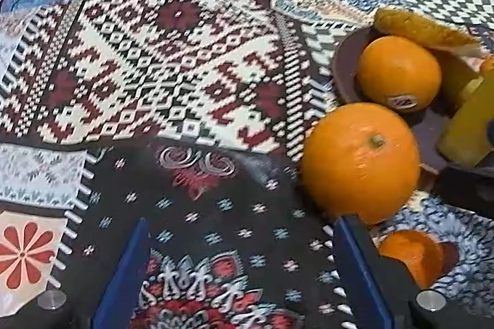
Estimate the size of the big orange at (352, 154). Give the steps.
Real size ≈ 6.3 cm
Opposite edges: (319, 121), (403, 205)
Size in pixels = √((403 - 319)² + (205 - 121)²) = 119 px
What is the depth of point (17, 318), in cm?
6.6
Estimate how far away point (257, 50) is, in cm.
29.5
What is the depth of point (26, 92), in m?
0.255
